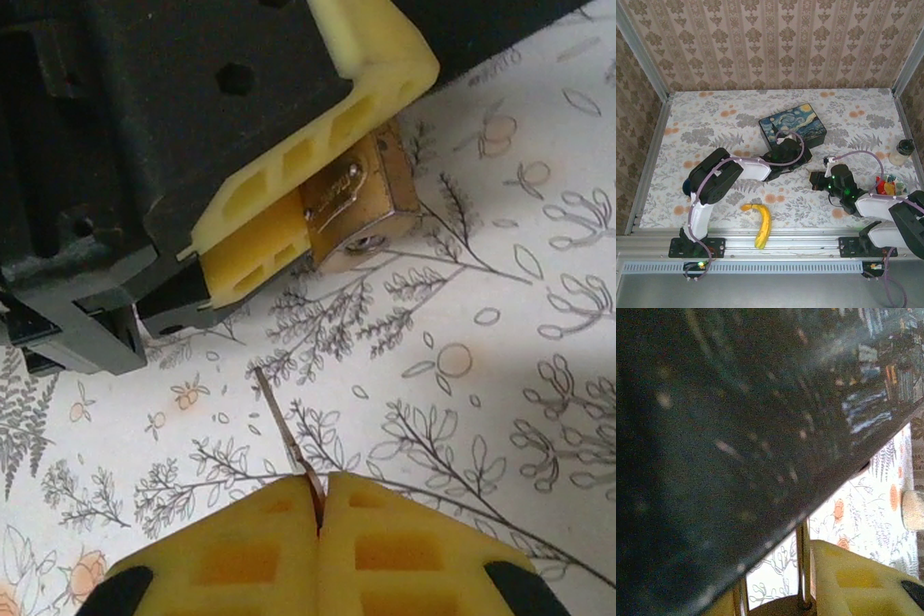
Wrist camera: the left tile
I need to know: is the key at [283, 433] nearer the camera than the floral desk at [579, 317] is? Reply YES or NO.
NO
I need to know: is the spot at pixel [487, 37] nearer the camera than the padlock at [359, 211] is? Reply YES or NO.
NO
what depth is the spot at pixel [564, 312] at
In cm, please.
Maybe 12.5 cm.
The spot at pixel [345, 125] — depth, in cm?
It's roughly 9.4 cm from the lens.
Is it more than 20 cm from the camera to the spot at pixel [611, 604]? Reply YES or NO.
NO
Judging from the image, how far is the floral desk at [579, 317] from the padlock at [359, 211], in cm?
About 6.0 cm.
